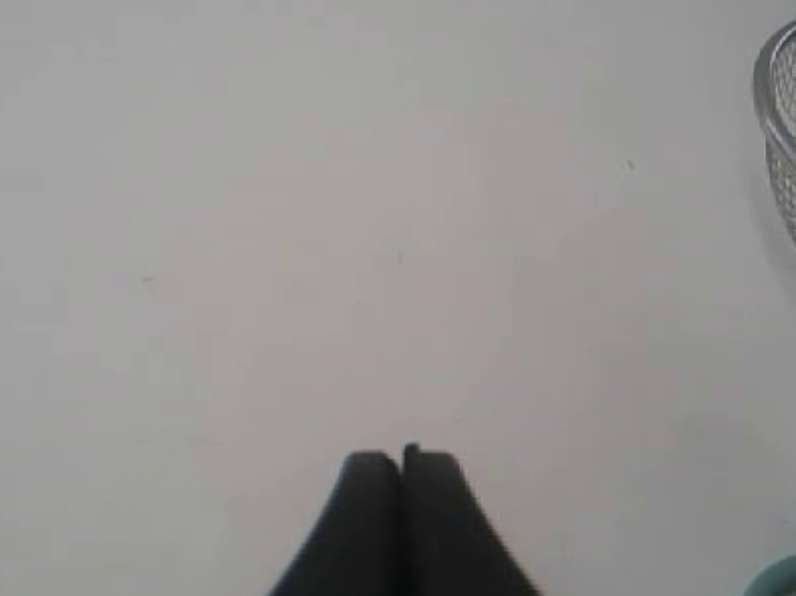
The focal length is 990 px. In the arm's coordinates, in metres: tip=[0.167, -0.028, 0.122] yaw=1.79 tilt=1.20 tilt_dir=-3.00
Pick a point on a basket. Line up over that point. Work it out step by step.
Basket: pixel (792, 154)
Spot straight below the gripper: below the image
Error right in the image ≈ 0.153 m
Error up in the image ≈ 0.208 m
Image right, in the arm's axes = (cos(yaw), sin(yaw)) = (cos(1.79), sin(1.79)) = (-0.217, 0.976)
Image up, in the arm's axes = (-sin(yaw), cos(yaw)) = (-0.976, -0.217)
Move = error right * image right + error up * image up = 0.153 * (-0.217, 0.976) + 0.208 * (-0.976, -0.217) = (-0.236, 0.104) m
Goal = tip + move = (0.167, -0.028) + (-0.236, 0.104) = (-0.069, 0.076) m
Distance to move = sqrt((-0.236)^2 + 0.104^2) = 0.258 m
Already lined up (within 0.02 m)? 0.258 >= 0.02, so no
